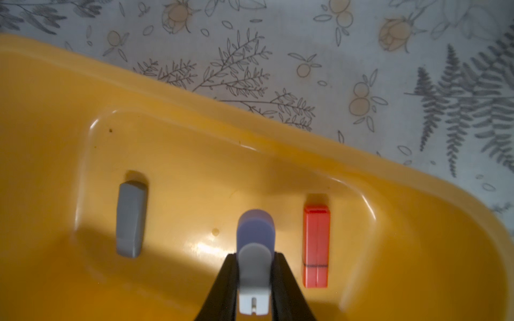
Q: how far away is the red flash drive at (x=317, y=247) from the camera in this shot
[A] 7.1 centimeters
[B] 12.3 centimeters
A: B
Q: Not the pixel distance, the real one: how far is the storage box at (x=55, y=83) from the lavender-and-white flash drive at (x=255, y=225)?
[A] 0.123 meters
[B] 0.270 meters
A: A
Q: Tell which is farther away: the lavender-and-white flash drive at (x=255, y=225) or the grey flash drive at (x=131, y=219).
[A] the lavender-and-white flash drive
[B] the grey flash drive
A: B
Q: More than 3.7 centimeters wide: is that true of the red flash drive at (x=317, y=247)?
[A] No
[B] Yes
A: A
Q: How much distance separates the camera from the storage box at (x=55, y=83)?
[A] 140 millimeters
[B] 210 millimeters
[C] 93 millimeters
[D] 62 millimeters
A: C
